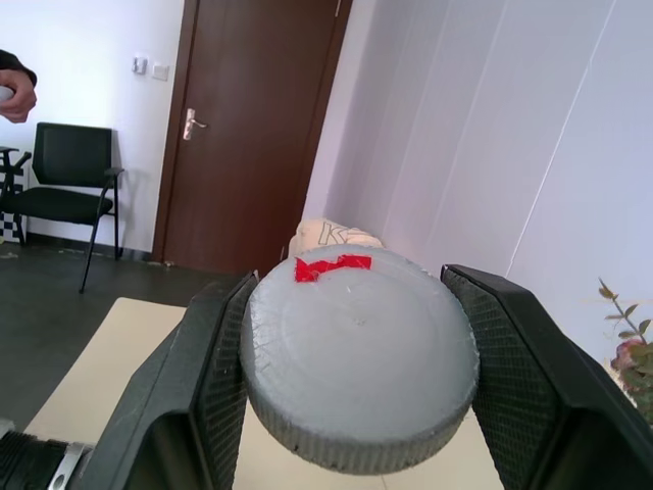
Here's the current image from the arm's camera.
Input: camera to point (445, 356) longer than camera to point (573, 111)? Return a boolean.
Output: false
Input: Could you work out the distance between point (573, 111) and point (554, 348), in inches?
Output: 38.1
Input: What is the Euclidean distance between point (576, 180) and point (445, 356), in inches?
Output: 35.5
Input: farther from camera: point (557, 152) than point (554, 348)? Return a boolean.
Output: true
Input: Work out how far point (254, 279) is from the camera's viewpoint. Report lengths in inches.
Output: 3.8
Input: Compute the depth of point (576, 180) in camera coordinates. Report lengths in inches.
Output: 32.0
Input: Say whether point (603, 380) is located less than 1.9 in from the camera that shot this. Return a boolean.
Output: false
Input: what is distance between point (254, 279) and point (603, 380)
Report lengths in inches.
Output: 2.7
